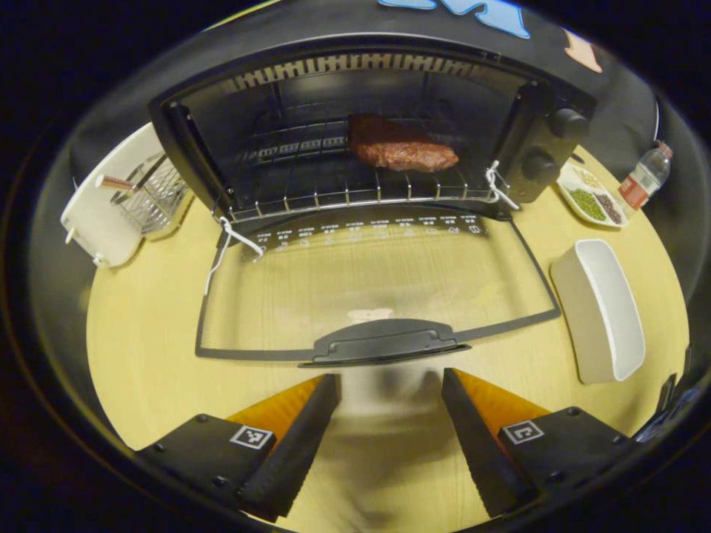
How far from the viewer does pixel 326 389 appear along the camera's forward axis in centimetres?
12.8

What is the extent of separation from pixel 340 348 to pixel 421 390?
68 mm

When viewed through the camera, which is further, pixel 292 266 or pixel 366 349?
pixel 292 266

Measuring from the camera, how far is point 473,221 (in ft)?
0.693

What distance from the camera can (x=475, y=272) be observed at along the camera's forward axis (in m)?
0.184

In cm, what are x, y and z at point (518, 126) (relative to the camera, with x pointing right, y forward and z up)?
(12.2, 11.9, 12.7)

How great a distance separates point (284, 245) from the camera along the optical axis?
215 millimetres

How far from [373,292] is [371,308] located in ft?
0.048

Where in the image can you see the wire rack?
(323, 196)

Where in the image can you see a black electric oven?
(382,89)

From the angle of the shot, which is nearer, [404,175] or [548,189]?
[404,175]

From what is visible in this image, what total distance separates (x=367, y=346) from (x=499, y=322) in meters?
0.107

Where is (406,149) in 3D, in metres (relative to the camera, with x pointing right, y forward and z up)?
(0.039, 0.166, 0.108)

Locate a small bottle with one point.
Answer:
[645,178]

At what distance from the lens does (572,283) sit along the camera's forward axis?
139mm

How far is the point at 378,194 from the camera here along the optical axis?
187mm

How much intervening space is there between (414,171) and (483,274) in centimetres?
11.8

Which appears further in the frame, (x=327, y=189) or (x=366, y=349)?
(x=327, y=189)

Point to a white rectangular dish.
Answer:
(601, 307)

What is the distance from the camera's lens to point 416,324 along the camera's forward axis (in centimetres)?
16.2

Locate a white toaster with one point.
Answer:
(104,206)

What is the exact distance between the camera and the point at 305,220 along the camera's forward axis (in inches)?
9.00
